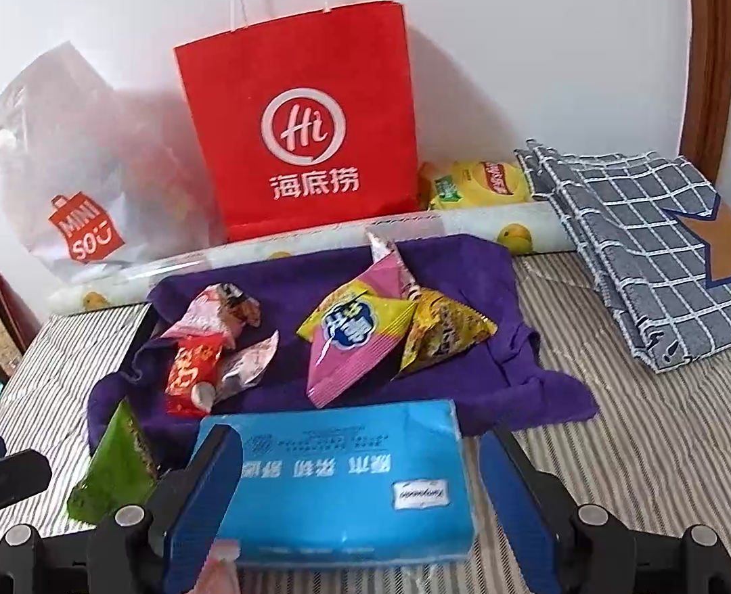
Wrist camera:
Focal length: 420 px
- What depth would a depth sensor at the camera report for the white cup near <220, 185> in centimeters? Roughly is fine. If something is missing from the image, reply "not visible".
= not visible
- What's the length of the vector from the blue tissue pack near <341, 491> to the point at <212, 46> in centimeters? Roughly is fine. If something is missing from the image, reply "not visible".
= 40
